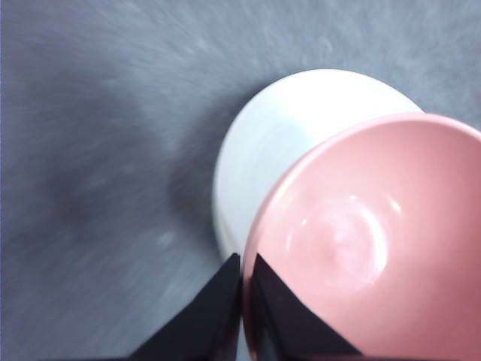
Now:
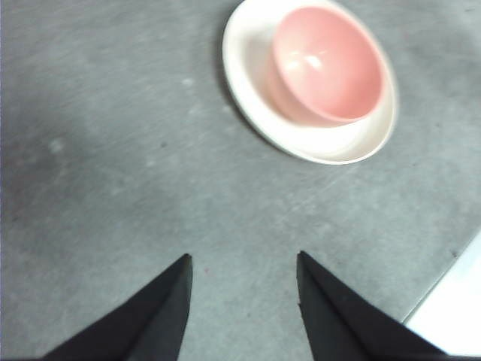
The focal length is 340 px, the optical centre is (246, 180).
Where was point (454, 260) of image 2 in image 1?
out of view
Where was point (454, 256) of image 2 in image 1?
out of view
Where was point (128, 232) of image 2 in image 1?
out of view
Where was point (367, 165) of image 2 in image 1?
hidden
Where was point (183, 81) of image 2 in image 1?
[156, 240]
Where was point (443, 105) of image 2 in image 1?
out of view
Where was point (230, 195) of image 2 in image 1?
out of view
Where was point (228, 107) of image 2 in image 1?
hidden
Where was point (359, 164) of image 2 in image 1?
hidden
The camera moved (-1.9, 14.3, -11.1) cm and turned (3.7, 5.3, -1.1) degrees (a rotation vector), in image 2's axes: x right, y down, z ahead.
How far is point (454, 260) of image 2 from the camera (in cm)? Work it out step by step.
Match in image 1: out of view, so can't triangulate
Depth by eye ~ 37.6 cm
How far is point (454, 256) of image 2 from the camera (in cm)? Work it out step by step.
Match in image 1: out of view, so can't triangulate
Depth by eye ~ 37.9 cm
